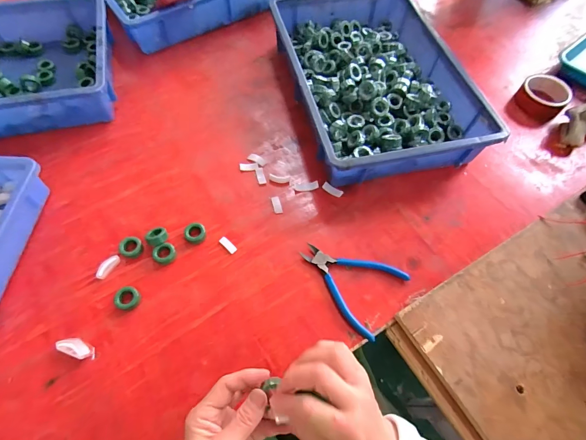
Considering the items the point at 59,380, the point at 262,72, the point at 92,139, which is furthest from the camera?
the point at 262,72

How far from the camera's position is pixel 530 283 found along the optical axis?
1.485 ft

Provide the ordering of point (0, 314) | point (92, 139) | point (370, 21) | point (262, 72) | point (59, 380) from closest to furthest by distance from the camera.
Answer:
point (59, 380), point (0, 314), point (92, 139), point (262, 72), point (370, 21)

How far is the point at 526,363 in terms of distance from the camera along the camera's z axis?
15.97 inches

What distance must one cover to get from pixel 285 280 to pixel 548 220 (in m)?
0.422

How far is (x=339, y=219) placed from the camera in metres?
0.505

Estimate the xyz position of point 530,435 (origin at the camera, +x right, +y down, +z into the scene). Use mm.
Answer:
(276, 252, 369)

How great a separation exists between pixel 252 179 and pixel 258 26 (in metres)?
0.431

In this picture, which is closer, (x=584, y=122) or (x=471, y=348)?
(x=471, y=348)

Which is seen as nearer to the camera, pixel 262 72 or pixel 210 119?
pixel 210 119

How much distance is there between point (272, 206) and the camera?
51.5 cm

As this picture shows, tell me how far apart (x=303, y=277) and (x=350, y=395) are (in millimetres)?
200

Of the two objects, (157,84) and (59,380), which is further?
(157,84)

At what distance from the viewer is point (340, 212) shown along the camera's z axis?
0.513 metres

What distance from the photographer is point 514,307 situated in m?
0.440

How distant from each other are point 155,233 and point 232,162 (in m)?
0.171

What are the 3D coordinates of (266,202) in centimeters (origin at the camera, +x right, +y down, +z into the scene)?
(-4.2, -2.7, 51.9)

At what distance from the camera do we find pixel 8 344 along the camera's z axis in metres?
0.395

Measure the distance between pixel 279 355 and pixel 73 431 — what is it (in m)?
0.248

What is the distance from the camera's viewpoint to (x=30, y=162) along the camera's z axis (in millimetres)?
467

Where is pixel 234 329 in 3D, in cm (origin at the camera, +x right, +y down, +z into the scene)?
(-7.6, 14.1, 41.1)

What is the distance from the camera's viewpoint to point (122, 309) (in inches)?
16.62

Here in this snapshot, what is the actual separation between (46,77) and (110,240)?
395mm
